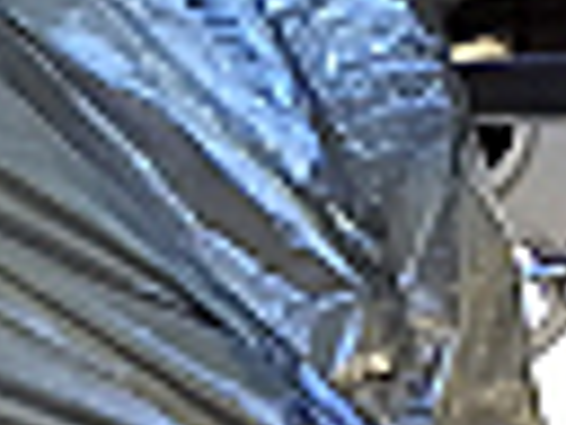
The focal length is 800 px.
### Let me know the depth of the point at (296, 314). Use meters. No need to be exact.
Roughly 0.12 m

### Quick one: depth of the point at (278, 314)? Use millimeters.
Roughly 120 mm

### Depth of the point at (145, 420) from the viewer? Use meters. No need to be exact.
Roughly 0.12 m

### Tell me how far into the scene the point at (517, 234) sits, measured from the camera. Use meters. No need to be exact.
Roughly 0.53 m

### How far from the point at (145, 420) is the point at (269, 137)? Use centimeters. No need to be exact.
Roughly 5 cm

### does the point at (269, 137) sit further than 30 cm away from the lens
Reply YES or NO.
NO

